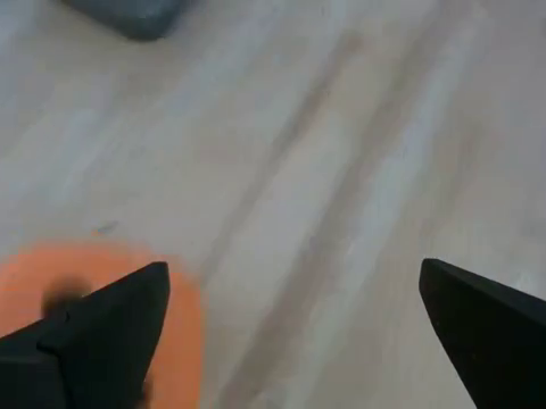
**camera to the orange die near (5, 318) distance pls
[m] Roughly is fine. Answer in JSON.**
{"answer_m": 0.19}

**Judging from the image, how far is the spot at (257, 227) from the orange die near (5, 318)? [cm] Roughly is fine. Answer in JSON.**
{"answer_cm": 15}

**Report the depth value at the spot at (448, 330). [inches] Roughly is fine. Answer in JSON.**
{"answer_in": 4}

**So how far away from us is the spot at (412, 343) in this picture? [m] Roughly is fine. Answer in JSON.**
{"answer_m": 0.24}

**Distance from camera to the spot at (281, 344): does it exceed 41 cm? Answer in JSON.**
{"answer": false}

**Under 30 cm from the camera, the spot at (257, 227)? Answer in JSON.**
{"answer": true}

